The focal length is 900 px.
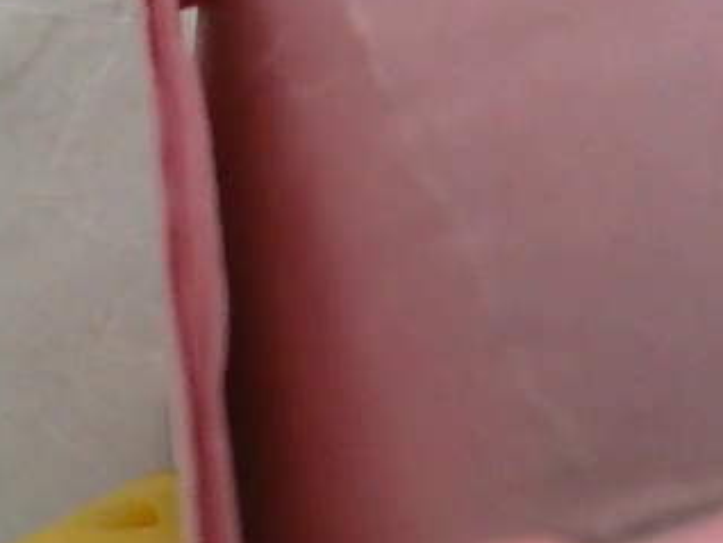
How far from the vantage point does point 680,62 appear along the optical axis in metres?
0.15

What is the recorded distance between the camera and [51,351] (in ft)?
0.41

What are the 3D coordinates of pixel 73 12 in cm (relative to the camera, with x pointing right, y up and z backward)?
(-4.4, 4.0, -13.0)

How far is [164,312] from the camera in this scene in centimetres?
12.9

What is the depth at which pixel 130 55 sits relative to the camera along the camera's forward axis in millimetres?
132

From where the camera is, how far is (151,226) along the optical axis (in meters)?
0.13

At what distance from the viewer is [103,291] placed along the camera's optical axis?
12.7 centimetres

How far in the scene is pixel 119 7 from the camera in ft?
0.43

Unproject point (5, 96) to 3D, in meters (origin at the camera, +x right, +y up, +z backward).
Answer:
(-0.053, 0.026, -0.125)

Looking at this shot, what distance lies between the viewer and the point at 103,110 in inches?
5.11

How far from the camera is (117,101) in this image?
131 millimetres
